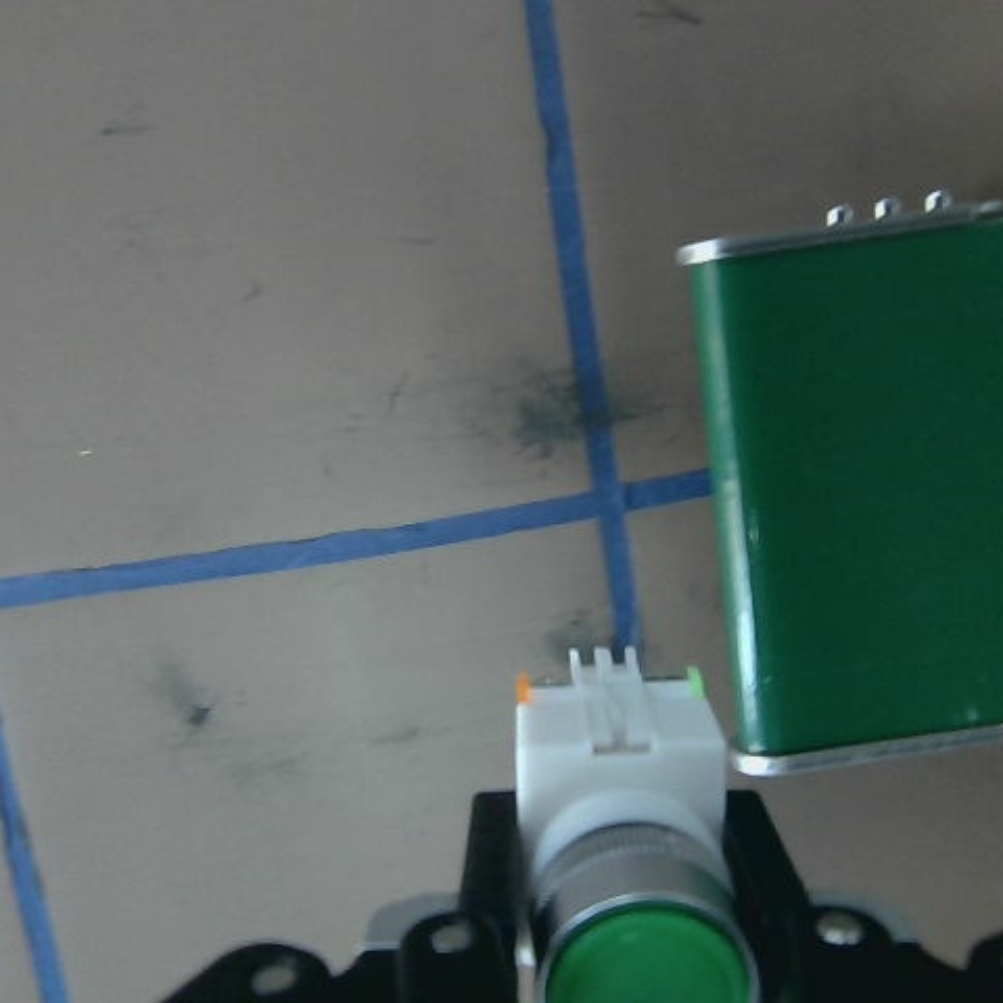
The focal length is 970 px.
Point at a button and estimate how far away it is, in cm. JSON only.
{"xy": [621, 826], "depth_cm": 13.2}
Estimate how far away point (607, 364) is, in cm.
34.7
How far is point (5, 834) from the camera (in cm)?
36.8
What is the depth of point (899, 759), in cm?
37.1
